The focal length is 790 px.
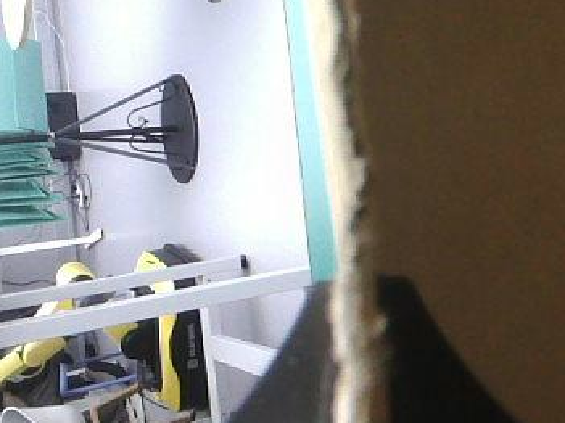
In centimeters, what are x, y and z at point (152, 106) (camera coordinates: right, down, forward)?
(-65.6, -53.2, 406.7)

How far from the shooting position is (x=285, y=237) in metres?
3.065

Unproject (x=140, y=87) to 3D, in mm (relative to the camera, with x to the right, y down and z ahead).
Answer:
(-732, -646, 4170)

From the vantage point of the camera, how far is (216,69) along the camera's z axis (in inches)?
132.54

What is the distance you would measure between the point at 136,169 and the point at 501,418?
4.394 m

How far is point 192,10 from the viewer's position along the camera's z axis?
349.6cm

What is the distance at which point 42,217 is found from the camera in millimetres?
3978

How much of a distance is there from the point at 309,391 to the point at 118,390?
4149mm

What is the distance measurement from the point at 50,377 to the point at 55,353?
0.391 ft

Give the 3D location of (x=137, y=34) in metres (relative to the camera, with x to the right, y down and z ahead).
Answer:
(-0.745, -0.915, 4.120)

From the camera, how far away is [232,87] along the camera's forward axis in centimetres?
326.9

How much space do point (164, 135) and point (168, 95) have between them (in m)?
0.218

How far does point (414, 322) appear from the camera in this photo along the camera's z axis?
101 mm

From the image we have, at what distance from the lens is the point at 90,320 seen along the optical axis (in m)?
2.220

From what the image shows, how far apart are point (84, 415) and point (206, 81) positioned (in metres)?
1.680

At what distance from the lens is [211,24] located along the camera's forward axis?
3353 mm

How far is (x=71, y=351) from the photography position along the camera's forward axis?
173.27 inches

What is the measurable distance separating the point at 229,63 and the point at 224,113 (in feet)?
0.735
